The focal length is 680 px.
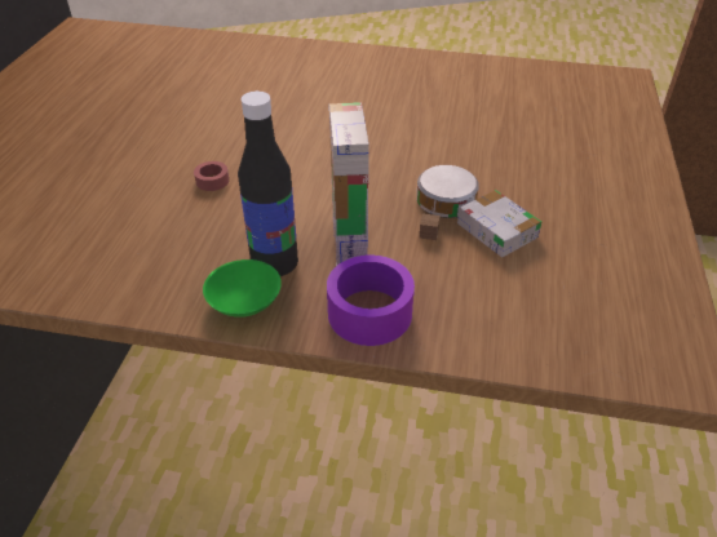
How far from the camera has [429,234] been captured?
0.888 meters

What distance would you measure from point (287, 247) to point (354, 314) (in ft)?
0.465

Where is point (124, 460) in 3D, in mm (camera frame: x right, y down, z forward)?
(-560, 459, 1636)

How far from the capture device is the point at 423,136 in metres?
1.079

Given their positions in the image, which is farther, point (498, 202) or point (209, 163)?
point (209, 163)

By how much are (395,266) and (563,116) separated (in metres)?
0.517

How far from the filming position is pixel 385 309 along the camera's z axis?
2.416 ft

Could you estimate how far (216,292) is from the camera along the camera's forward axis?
31.79 inches

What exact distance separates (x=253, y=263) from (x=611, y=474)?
1174 mm

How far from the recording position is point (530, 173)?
39.52 inches

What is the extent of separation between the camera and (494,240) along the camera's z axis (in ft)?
2.842

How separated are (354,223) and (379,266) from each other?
0.194ft

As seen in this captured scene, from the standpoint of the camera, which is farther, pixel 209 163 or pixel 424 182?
pixel 209 163

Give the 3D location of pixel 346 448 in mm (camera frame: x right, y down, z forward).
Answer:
(-28, 439, 1656)

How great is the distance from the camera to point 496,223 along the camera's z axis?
34.37 inches

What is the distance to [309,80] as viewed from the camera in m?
1.213

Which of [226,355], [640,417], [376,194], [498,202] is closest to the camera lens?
[640,417]
